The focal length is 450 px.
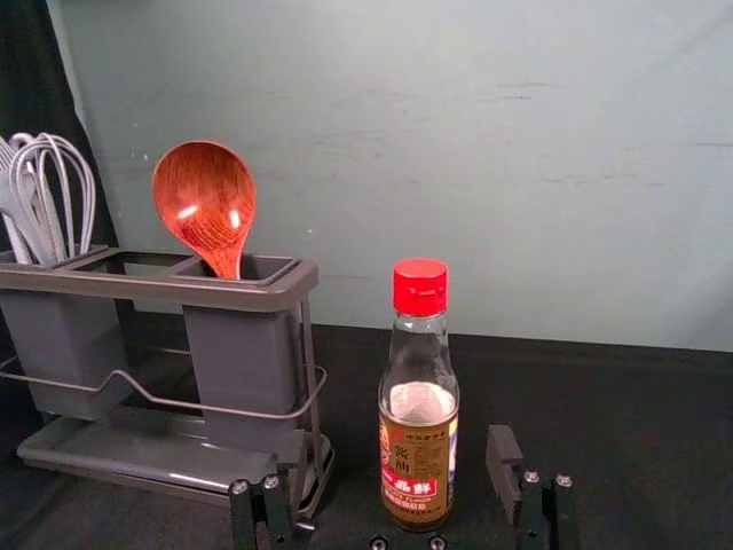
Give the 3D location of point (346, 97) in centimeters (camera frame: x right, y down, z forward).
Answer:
(-3.3, -29.8, 75.2)

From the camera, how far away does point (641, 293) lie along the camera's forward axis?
2.545ft

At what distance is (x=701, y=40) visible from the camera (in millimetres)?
638

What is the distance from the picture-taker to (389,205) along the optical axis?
804 mm

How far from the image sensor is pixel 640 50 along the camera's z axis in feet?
2.146

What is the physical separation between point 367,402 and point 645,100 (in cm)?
62.5

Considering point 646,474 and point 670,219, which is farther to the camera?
point 670,219

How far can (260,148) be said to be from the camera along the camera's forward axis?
0.810 meters

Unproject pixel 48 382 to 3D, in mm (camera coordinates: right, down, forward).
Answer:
(-221, 74, 311)

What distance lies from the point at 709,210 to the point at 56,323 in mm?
869

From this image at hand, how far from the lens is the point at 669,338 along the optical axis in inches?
31.26

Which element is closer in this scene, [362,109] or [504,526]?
[504,526]

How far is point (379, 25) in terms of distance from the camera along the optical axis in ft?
2.311

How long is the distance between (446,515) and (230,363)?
0.534 feet

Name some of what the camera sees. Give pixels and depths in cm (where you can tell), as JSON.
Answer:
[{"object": "brown wooden spoon", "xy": [205, 202], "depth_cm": 28.4}, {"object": "red-capped glass bottle", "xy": [420, 402]}, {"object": "grey plastic holder", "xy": [225, 293], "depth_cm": 24.2}]

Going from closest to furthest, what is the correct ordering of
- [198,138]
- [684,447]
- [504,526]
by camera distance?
[504,526] → [684,447] → [198,138]

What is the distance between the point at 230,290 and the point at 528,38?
0.649 metres

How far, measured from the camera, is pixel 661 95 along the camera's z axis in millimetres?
669
